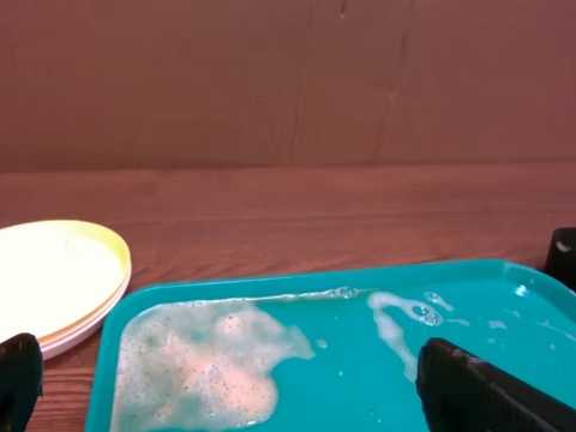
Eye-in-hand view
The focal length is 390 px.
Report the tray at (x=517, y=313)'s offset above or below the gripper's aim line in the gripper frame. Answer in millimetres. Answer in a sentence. The gripper's vertical error to the tray at (x=517, y=313), expressed in its own frame, is 158 millimetres down.
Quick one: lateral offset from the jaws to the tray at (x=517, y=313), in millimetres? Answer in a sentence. Measured left/right from the fingertips, the tray at (x=517, y=313) sits 257 millimetres right.
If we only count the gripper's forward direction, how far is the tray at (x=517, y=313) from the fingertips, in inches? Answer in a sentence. Along where the gripper points, the separation between its tips and the tray at (x=517, y=313) is 8.0 inches.
